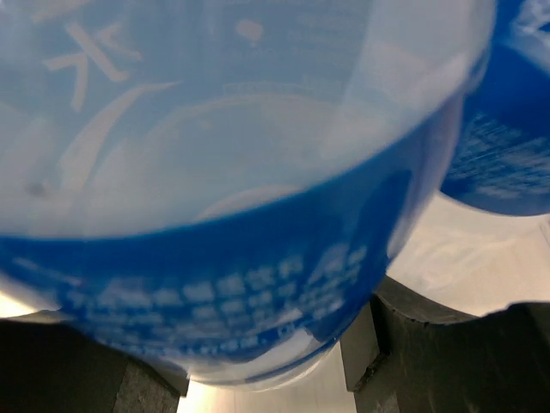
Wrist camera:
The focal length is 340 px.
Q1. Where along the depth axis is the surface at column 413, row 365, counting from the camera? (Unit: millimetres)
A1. About 31mm

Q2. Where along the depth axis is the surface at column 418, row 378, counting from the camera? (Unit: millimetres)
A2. About 30mm

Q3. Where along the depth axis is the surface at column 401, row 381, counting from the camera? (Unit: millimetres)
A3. About 30mm

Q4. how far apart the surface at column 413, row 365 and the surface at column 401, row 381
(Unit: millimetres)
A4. About 2mm

